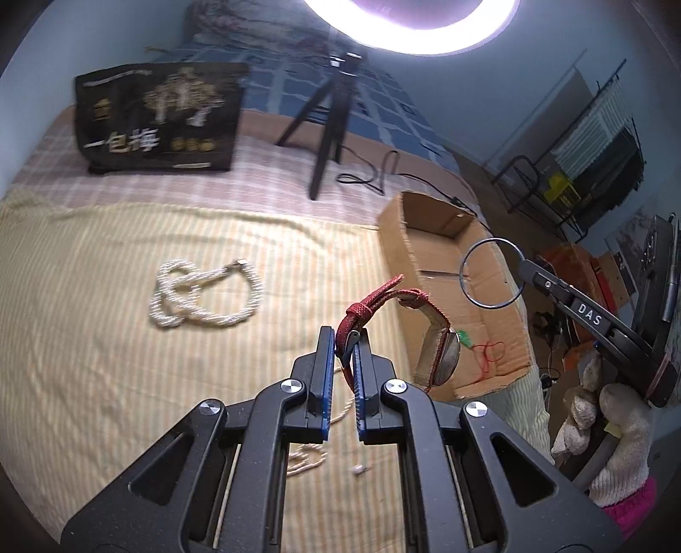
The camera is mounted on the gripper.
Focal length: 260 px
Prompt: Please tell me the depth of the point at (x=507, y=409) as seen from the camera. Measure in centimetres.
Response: 29.5 centimetres.

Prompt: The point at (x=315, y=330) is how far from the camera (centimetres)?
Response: 25.3 centimetres.

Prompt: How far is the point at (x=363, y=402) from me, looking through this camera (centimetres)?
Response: 7.2 centimetres.

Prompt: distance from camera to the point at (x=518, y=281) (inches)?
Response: 45.0 inches.

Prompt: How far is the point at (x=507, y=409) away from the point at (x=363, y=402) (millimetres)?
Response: 374 millimetres.

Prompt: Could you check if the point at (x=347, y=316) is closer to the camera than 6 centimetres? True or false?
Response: False.

